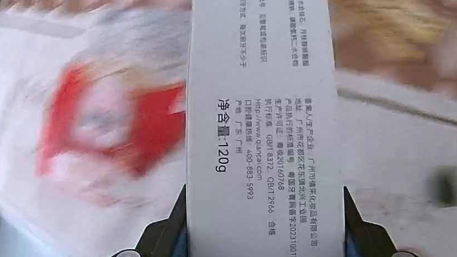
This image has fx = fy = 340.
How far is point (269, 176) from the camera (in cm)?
9.9
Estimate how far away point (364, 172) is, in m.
0.266
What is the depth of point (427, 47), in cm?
30.1
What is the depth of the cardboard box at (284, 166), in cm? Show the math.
True size: about 4.6 cm
Opposite edges: (187, 171), (338, 164)
Size in pixels = sqrt((338 - 187)^2 + (171 - 164)^2) = 151 px
Distance from the camera = focal length * true size / size in pixels = 340 * 4.6 / 151 = 10.4 cm
